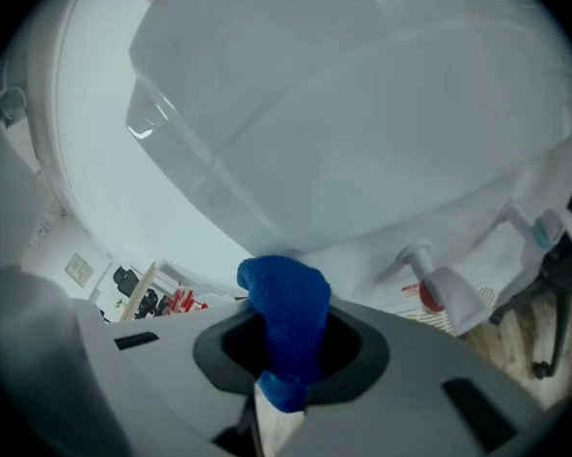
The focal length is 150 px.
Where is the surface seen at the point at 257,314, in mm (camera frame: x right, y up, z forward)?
(-15, -47, 73)

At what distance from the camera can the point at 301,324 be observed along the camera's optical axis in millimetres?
67

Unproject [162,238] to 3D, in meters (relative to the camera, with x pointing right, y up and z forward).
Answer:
(-0.644, -0.055, 0.645)

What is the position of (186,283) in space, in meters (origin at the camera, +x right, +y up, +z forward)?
(-0.756, -0.424, 0.977)

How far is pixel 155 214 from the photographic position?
523 millimetres

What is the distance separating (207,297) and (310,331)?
83.8 cm

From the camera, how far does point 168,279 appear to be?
91.5 cm

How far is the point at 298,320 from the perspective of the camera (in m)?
0.067

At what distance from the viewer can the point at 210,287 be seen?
977 mm

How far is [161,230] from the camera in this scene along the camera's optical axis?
59.8cm

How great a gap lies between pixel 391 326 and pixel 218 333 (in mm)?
83

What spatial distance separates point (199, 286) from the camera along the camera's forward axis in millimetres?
975

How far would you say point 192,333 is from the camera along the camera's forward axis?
56 mm

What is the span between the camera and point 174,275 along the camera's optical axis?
0.968 meters
